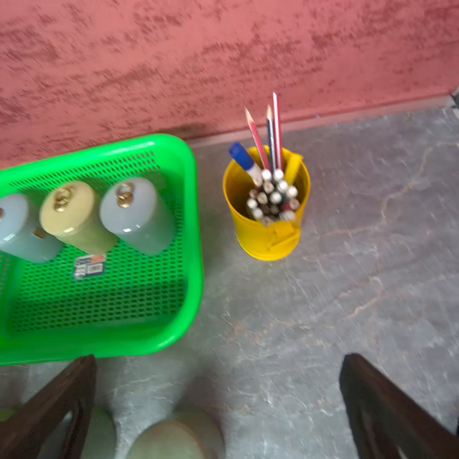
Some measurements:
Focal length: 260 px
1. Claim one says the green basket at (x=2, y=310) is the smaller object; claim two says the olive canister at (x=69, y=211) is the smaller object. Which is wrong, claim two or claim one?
Claim one.
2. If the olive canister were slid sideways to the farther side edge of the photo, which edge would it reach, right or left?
Right.
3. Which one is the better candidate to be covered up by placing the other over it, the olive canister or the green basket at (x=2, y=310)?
The olive canister.
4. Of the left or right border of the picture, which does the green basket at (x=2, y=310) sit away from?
Right.
